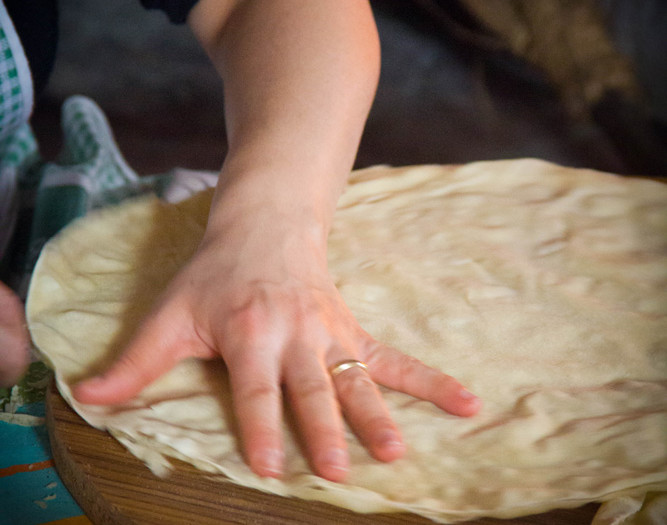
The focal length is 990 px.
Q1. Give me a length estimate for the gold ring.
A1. 0.7 inches.

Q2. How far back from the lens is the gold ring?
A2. 20.3 inches.

